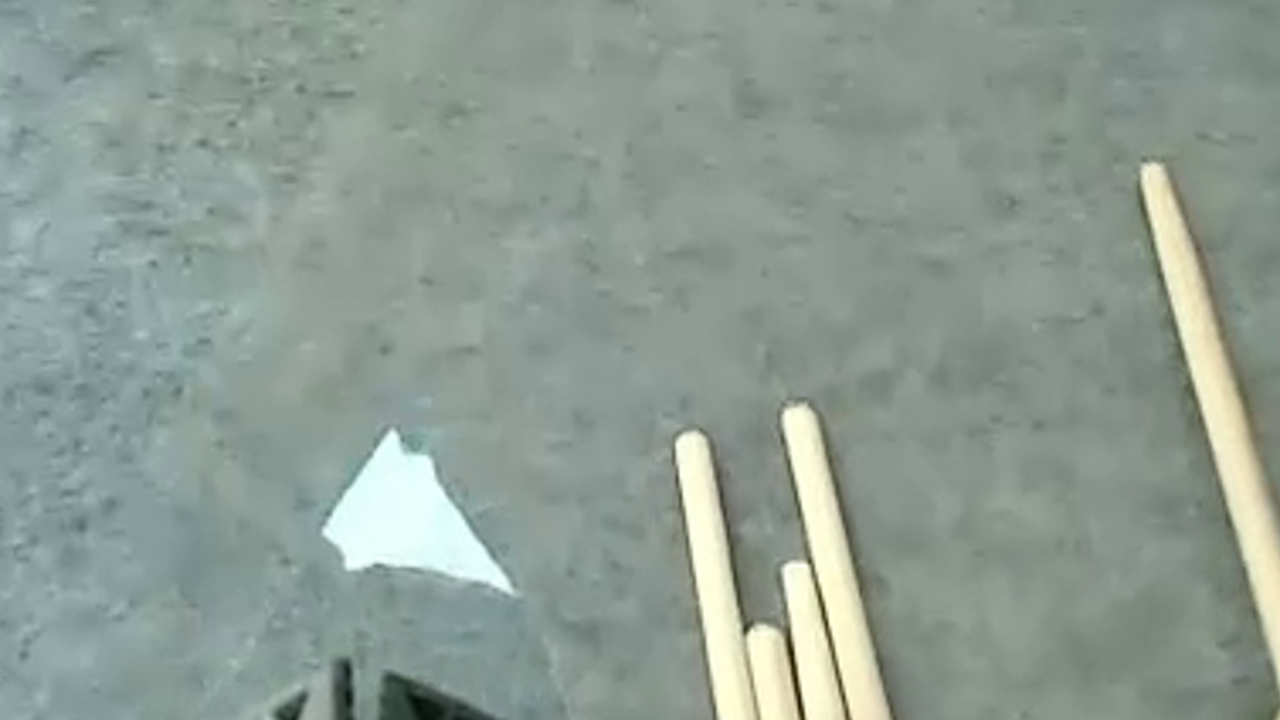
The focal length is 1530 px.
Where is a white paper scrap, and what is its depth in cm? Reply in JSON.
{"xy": [405, 514], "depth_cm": 25.2}
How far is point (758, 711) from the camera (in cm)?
21.9
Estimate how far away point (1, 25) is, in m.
0.347
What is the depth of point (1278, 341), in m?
0.241
